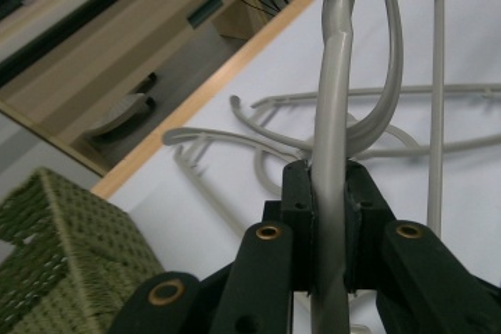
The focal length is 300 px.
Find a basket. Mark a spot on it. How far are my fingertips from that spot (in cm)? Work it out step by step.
Where the fingertips would meet: pixel (317, 186), depth ≈ 11.4 cm
Basket: pixel (81, 260), depth ≈ 22.0 cm
Ahead = object depth - fingertip depth = 22.0 - 11.4 = 10.6 cm
Right of the fingertips ≈ -16.4 cm
Down from the fingertips ≈ 6.2 cm
Distance = √(ahead² + right² + down²) = √(10.6² + (-16.4)² + 6.2²) = 20.5 cm
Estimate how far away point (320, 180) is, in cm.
8.7
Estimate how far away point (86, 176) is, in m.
1.341
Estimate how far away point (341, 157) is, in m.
0.088
